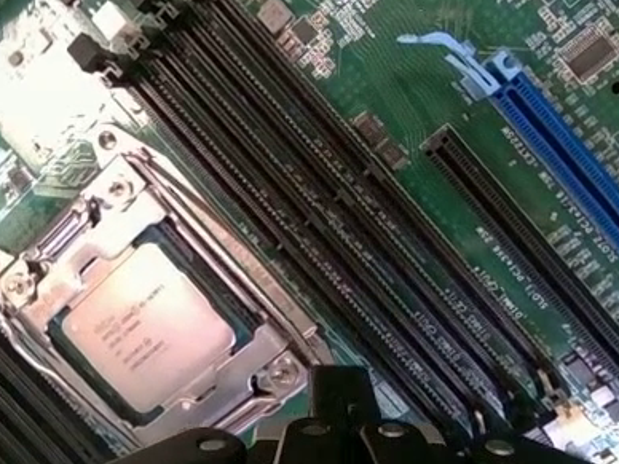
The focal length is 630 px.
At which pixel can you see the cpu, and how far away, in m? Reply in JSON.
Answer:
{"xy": [145, 330], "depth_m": 0.179}

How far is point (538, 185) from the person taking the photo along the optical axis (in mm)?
160

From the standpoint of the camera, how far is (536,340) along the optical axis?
6.66 inches

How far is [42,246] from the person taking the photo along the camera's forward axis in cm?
18.1

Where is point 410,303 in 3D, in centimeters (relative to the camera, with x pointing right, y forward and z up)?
(2.7, 16.9, -1.9)

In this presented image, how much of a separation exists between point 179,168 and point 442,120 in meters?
0.071

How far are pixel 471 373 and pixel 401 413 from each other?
23 millimetres

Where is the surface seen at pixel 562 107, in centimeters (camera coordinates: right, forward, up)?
(6.1, 15.4, 3.0)

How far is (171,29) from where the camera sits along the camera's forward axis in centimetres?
16.1

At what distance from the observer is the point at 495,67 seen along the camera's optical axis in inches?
5.56

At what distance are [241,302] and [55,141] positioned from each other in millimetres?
71

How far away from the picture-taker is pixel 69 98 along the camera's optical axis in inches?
6.80

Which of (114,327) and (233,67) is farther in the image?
(114,327)

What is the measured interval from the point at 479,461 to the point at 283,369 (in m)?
0.083

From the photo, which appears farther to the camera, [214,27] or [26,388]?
[26,388]

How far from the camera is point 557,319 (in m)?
0.167

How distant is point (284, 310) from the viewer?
176 mm

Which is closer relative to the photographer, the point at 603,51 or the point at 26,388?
the point at 603,51
